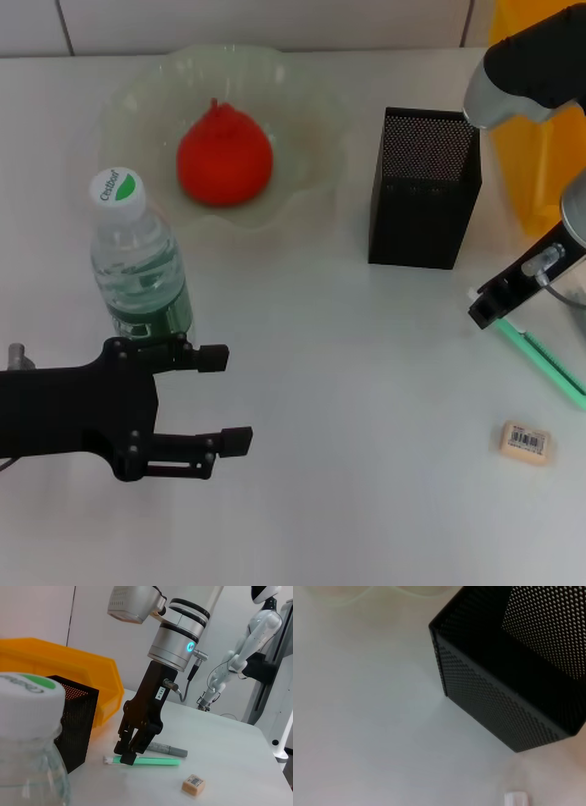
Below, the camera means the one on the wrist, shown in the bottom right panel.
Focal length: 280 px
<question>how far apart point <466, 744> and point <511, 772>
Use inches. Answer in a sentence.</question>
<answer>I get 1.5 inches.</answer>
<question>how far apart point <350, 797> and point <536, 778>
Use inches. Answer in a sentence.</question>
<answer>I get 5.2 inches.</answer>
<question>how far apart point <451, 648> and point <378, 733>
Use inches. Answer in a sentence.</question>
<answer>I get 4.7 inches.</answer>
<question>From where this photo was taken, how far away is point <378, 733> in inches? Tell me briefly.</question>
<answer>Maybe 8.4 inches.</answer>
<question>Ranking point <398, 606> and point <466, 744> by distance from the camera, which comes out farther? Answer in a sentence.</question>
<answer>Point <398, 606> is the farther one.</answer>
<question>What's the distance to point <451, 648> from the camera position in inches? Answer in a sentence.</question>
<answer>The depth is 4.6 inches.</answer>
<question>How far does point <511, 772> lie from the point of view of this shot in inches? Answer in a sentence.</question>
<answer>Its depth is about 7.8 inches.</answer>
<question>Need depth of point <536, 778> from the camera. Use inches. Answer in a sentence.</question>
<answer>Its depth is about 7.8 inches.</answer>
